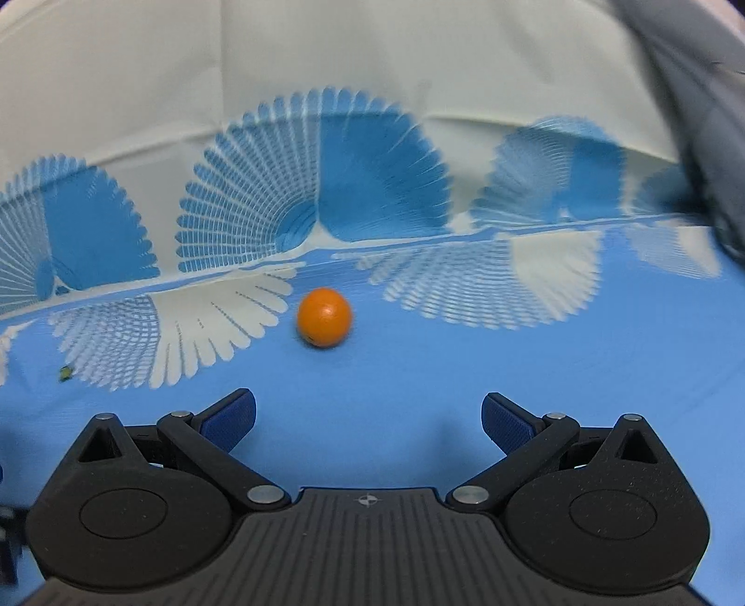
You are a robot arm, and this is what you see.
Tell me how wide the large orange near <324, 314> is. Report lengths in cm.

4 centimeters

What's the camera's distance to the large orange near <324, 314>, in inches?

9 inches

